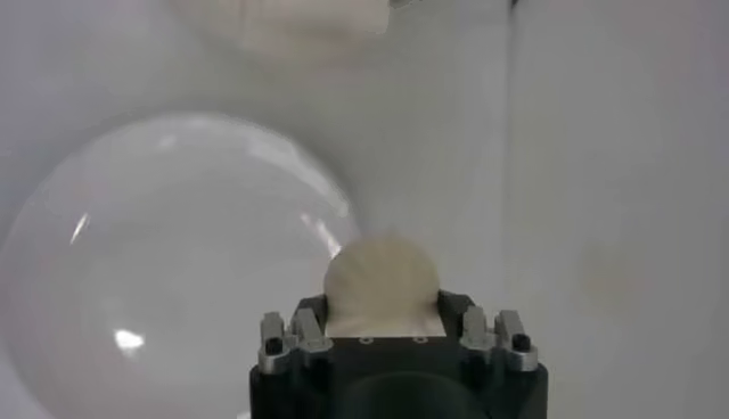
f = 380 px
Find the depth of pixel (628, 342). Report lengths in meters. Format: JSON
Answer: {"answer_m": 0.372}
what is distance of pixel (532, 72) to the camera
Report lengths in meters. Format: JSON
Answer: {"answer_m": 0.499}
Pixel (412, 166) — depth? Report lengths in meters. Format: JSON
Answer: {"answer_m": 0.457}
Guess how far pixel (336, 30) is from the lens. Report lengths in meters. Format: JSON
Answer: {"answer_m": 0.417}
Pixel (195, 177) is how far from the camera? Report lengths in meters. Format: JSON
Answer: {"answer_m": 0.357}
please estimate depth for pixel (381, 79)
Report lengths in meters. Format: JSON
Answer: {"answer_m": 0.441}
What is the depth value of pixel (354, 141)? Report lengths in meters. Format: JSON
Answer: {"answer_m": 0.429}
